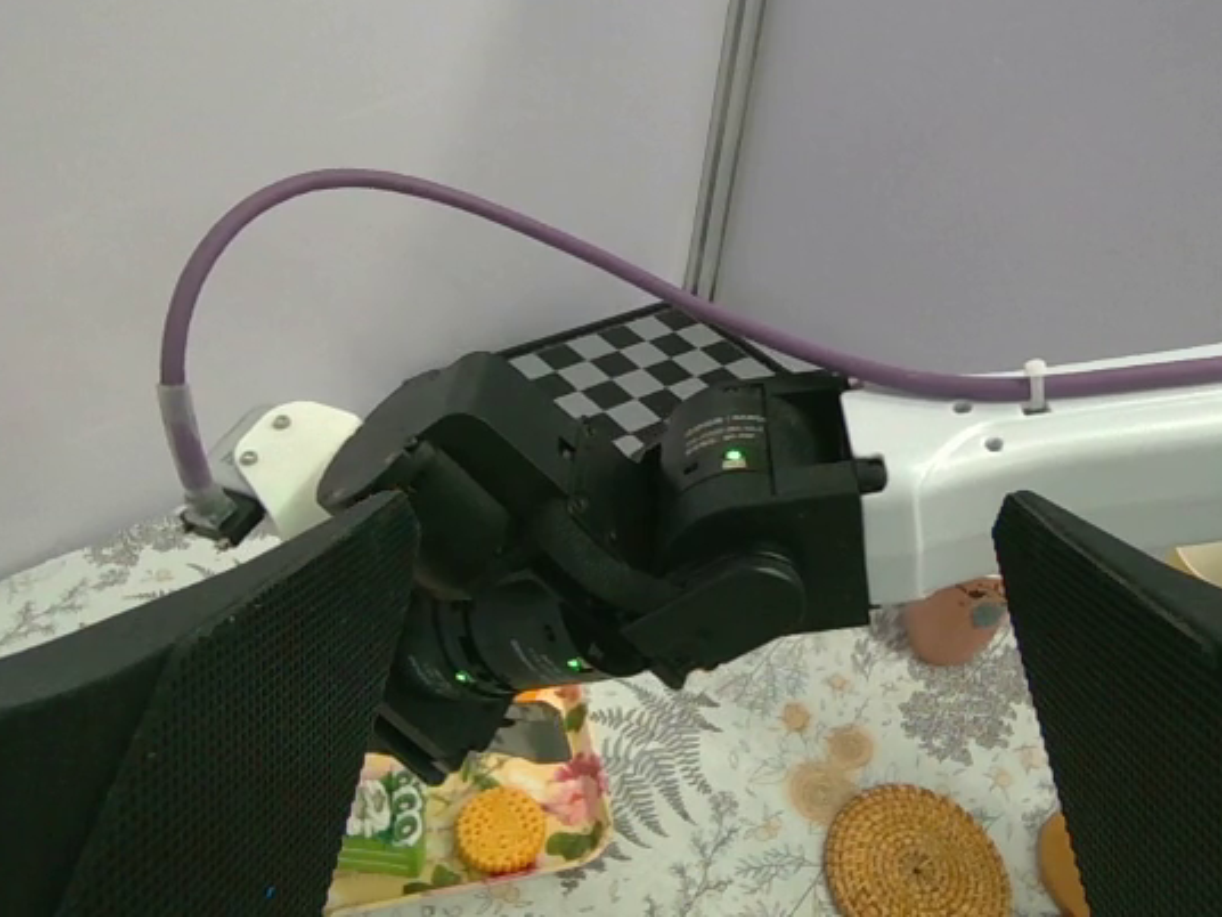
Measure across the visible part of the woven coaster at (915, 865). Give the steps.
Physical span ≈ 10.4 cm
Opposite edges: (826, 850), (997, 850)
Span in pixels = 997 - 826 = 171 px
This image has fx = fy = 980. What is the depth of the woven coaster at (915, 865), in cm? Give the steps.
Distance from the camera = focal length × physical span / span in pixels = 980 × 10.4 / 171 = 59.6 cm
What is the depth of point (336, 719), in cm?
11.6
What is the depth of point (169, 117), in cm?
57.7
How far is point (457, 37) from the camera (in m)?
0.708
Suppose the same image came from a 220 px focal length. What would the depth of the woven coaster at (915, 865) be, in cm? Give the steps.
Distance from the camera = focal length × physical span / span in pixels = 220 × 10.4 / 171 = 13.4 cm
